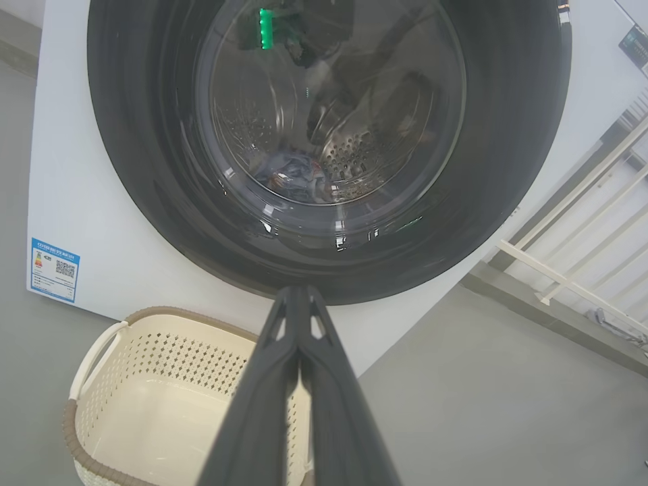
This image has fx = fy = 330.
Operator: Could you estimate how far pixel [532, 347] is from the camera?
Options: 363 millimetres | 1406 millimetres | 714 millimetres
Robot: 1406 millimetres
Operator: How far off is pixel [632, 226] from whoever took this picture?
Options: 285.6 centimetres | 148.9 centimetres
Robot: 148.9 centimetres
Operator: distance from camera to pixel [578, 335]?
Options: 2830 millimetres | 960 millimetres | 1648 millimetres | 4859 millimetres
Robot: 1648 millimetres
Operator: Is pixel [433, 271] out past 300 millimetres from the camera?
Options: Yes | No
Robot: Yes
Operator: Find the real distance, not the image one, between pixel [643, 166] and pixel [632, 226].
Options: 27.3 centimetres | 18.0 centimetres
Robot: 27.3 centimetres
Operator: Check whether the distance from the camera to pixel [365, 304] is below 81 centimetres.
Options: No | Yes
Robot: Yes
